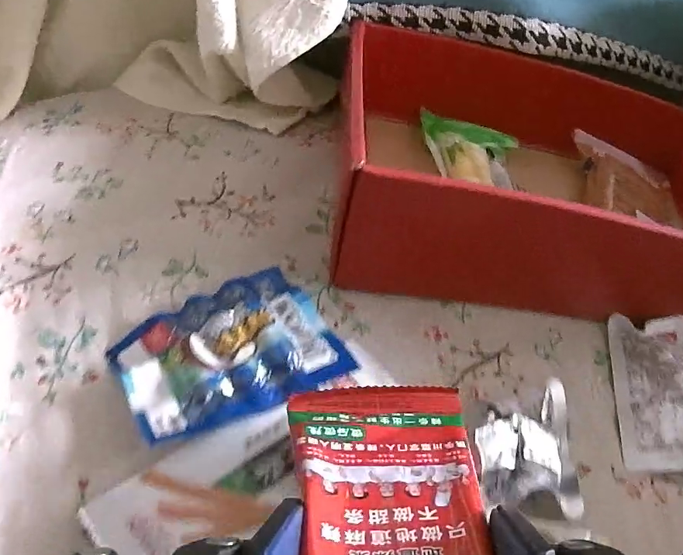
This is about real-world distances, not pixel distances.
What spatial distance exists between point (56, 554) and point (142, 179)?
0.668 feet

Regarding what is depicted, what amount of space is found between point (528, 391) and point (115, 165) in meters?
0.26

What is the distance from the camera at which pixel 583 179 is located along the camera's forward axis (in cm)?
38.3

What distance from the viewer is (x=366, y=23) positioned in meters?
0.35

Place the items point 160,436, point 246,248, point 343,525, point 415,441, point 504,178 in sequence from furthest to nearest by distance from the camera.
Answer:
1. point 504,178
2. point 246,248
3. point 160,436
4. point 415,441
5. point 343,525

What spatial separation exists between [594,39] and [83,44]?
357 mm

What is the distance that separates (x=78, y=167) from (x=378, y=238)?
186mm

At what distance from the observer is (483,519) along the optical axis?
13.7 centimetres

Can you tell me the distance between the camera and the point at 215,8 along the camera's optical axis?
300mm

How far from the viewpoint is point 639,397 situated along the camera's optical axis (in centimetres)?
24.8

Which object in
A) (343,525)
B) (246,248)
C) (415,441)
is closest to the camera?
(343,525)

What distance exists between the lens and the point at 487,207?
9.24 inches

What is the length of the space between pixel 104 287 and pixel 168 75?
182 mm

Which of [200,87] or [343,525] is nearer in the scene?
[343,525]

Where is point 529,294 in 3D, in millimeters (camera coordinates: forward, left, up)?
(272, -92, -7)

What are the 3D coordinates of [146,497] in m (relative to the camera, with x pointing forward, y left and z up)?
(0.183, 0.070, -0.074)

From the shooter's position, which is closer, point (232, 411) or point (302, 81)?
point (232, 411)

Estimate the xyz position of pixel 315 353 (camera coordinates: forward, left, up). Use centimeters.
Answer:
(23.1, 1.0, -3.1)

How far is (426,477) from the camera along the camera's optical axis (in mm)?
150

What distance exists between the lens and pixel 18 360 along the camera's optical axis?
0.22m

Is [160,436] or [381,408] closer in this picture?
[381,408]

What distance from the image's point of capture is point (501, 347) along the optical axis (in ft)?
0.86
